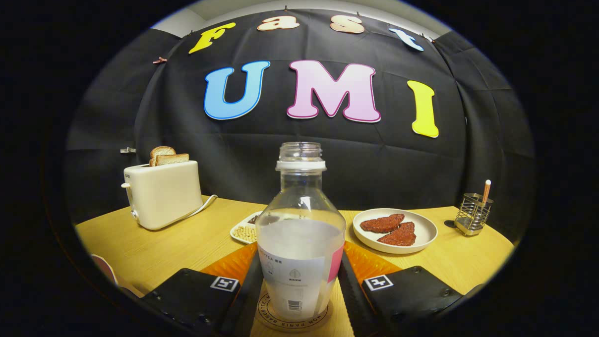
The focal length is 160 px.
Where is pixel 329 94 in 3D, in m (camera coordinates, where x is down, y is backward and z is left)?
(-0.298, -0.511, -0.101)

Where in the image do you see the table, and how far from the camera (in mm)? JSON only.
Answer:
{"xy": [179, 248], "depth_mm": 209}

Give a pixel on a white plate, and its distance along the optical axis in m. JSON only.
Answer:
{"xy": [417, 240], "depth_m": 0.224}

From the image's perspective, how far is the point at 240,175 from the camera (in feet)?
1.90

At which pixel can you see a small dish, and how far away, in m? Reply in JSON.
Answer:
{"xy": [244, 231], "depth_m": 0.286}

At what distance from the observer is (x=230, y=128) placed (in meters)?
0.56

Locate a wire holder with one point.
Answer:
[472, 214]

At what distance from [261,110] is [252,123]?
6.3 centimetres

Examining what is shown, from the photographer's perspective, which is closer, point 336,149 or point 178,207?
point 178,207

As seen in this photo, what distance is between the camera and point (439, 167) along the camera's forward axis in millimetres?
490

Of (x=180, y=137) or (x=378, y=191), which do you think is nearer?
(x=378, y=191)

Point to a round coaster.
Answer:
(292,321)

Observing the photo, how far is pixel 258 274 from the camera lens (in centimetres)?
8.7

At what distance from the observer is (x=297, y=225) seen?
0.09m

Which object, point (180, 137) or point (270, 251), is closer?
point (270, 251)

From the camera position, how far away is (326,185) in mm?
546

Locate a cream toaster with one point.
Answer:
(163, 194)

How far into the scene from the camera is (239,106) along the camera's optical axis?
0.55 metres

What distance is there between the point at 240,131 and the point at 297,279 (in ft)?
1.90

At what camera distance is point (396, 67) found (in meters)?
0.47

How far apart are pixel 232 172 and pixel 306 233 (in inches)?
22.05

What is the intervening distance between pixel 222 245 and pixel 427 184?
71.1cm

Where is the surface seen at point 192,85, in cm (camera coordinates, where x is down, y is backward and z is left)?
(-47.1, -56.4, 52.7)
